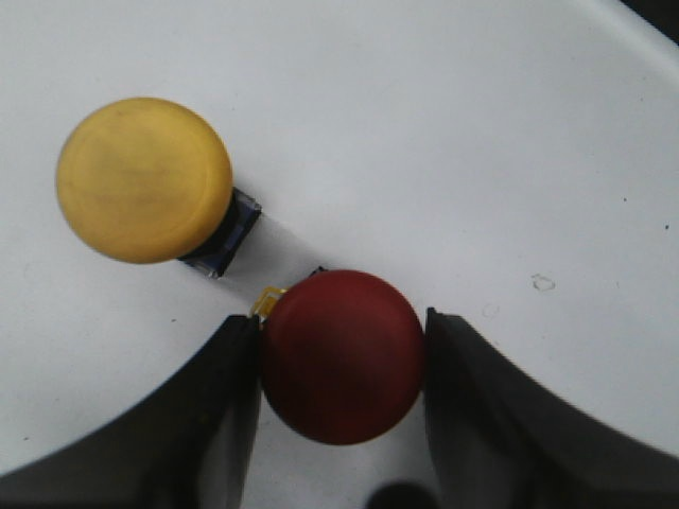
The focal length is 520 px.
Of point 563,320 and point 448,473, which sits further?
point 563,320

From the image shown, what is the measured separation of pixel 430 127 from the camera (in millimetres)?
205

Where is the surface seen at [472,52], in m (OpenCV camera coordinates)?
(0.053, -0.072, 0.211)

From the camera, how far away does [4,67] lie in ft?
0.627

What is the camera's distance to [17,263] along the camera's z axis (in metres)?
0.183

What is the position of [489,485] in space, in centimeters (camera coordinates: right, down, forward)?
(2.3, 4.0, 8.2)

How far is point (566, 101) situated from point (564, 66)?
0.049ft

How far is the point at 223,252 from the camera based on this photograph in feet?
0.540

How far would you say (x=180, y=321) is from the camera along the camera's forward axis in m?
0.186

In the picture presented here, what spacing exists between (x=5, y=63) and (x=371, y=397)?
0.180 metres

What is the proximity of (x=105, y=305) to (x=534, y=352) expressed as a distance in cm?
15.7

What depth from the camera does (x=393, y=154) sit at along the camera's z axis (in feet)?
0.663

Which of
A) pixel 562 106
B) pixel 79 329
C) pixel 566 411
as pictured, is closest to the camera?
pixel 566 411

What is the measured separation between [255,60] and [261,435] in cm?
13.9

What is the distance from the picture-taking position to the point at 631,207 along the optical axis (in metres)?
0.209

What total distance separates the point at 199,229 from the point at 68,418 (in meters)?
0.107

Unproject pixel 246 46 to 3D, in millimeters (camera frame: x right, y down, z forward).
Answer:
(-36, -71, 202)

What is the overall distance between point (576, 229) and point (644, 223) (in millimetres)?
28

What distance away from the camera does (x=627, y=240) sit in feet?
0.679

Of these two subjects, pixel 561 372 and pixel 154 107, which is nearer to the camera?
pixel 154 107

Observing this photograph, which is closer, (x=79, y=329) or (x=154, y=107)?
(x=154, y=107)

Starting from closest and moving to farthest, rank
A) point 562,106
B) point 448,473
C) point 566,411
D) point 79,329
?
1. point 566,411
2. point 448,473
3. point 79,329
4. point 562,106

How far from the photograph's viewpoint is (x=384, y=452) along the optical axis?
0.615 feet
